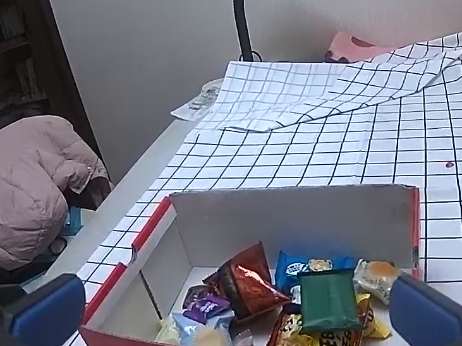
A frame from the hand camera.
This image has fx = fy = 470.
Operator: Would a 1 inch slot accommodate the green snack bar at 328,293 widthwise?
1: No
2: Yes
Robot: 1: No
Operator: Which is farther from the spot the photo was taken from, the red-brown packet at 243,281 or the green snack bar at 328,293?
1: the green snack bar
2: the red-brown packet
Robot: 2: the red-brown packet
